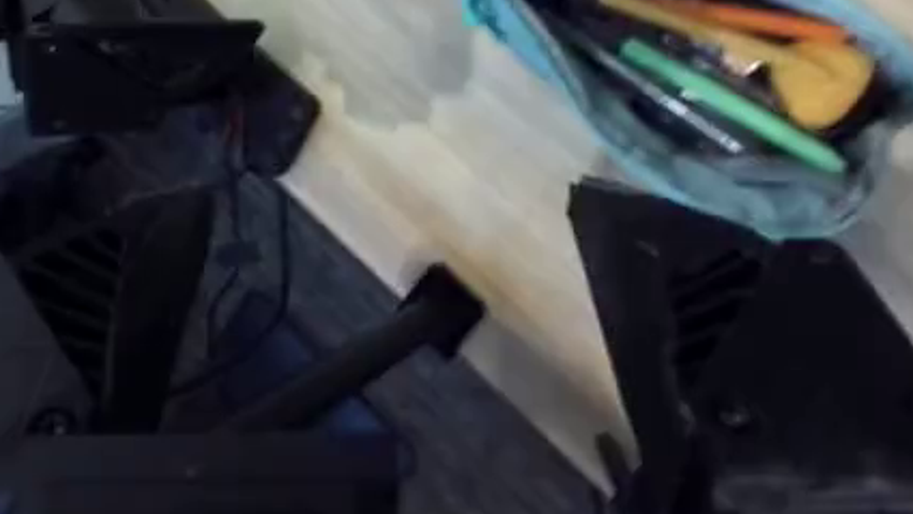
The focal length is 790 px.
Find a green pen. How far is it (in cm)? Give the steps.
Position in the image: (699, 87)
Edges: (624, 45), (845, 169)
Size in the image = √((845 - 624)² + (169 - 45)²) = 253 px
Physical size ≈ 11.3 cm
Distance from the camera = focal length · physical size / size in the image = 790 · 11.3 / 253 = 35.3 cm
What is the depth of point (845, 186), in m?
0.348
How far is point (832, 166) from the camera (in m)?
0.354
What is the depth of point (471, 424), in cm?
151.6
